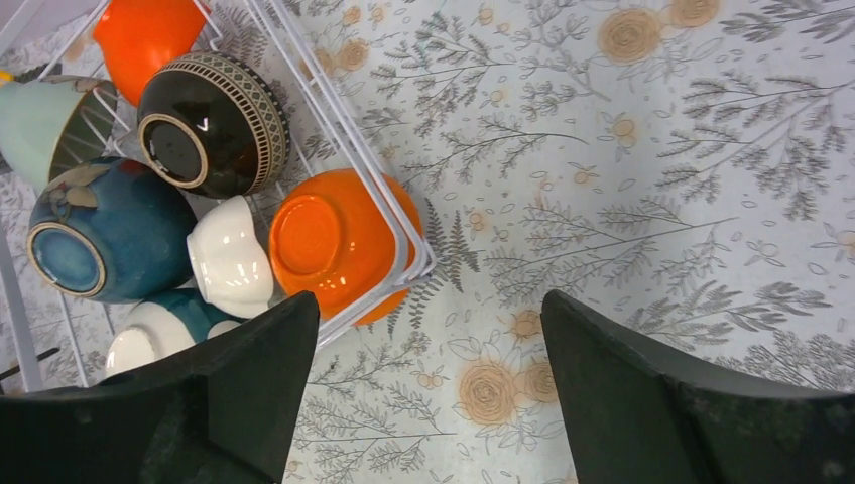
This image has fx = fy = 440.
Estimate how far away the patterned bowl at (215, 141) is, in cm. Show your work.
True size ≈ 10.0 cm
Edge pixels: (214, 53), (214, 197)
Size in the image = 197 − 53 = 144 px
Distance = focal length × true size / size in the image = 440 × 10.0 / 144 = 30.6 cm
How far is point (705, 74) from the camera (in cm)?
27.5
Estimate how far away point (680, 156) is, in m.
0.276
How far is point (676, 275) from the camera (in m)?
0.269
